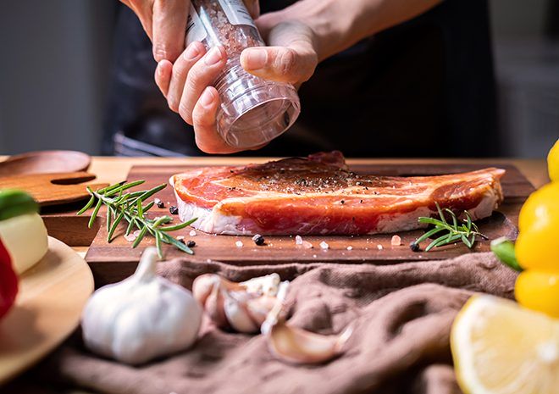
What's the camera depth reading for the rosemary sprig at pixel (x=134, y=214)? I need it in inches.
25.6

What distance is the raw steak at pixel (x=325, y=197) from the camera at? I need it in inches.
25.6

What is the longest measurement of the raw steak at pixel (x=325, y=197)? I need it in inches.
8.0

